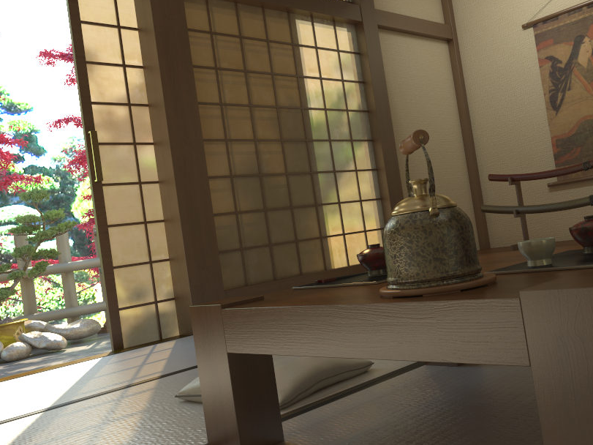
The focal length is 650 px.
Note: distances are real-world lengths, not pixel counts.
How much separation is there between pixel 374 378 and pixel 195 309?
0.76m

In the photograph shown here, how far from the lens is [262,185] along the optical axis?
181 inches

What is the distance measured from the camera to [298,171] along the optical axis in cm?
485

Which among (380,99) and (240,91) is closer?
(240,91)

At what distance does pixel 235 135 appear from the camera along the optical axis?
177 inches

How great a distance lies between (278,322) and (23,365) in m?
3.79

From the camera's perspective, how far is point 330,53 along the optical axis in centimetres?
525

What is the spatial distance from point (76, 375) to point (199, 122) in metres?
1.82

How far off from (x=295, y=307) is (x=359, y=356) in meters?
0.18

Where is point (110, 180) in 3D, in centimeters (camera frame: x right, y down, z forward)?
(-113, -25, 394)

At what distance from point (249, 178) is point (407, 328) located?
351 centimetres

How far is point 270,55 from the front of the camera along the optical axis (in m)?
4.79

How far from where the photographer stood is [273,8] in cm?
484

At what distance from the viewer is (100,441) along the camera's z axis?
180 centimetres

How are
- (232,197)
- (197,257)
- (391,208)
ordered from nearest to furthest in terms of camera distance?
(197,257) → (232,197) → (391,208)

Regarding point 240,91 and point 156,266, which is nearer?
point 156,266

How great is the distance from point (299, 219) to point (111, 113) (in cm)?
155

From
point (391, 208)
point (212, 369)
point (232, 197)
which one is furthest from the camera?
point (391, 208)

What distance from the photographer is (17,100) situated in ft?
31.9

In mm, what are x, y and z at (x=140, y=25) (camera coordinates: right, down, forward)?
(-1003, -1259, 4152)

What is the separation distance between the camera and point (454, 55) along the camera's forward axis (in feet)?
20.9

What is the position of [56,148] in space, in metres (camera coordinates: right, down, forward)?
(-3.66, -1.12, 9.94)
